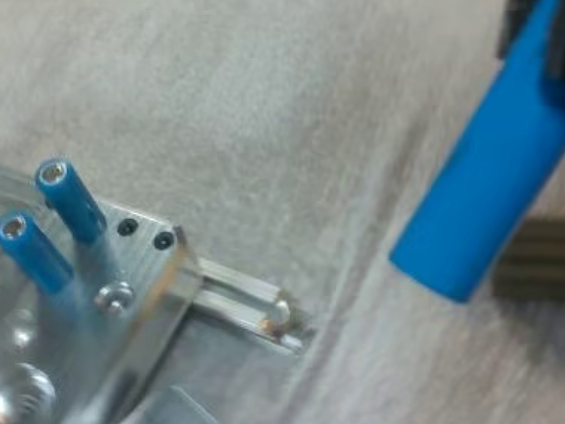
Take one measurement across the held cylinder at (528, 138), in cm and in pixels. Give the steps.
True size ≈ 1.8 cm
Edges: (477, 109), (561, 157)
Apparent size = √((561 - 477)² + (157 - 109)²) = 97 px
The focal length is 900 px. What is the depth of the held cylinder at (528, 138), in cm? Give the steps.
Distance = focal length · true size / apparent size = 900 · 1.8 / 97 = 16.7 cm
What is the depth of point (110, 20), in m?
0.610
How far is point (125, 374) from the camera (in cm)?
42.4
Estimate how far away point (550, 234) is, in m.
0.422
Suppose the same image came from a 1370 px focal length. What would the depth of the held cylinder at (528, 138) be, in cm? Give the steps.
Distance = focal length · true size / apparent size = 1370 · 1.8 / 97 = 25.4 cm
